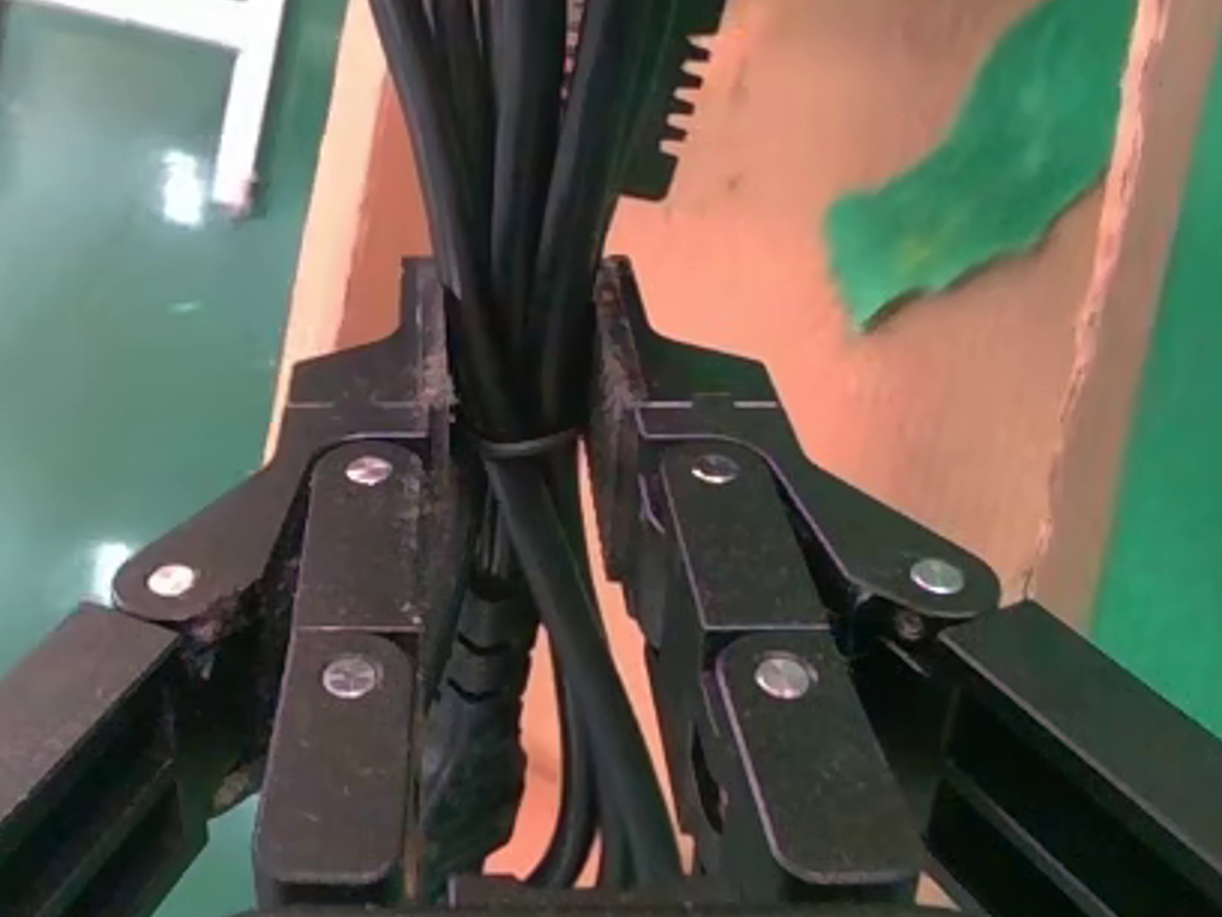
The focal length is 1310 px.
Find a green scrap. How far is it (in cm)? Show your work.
Pixel: (980, 145)
Edge pixels: (961, 109), (1062, 210)
Apparent size = sqrt((1062 - 961)**2 + (210 - 109)**2) = 143 px
Real size ~ 2.7 cm
Distance = focal length * real size / apparent size = 1310 * 2.7 / 143 = 24.7 cm
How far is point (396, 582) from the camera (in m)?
0.105
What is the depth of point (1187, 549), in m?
0.224
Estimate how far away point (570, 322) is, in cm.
14.7
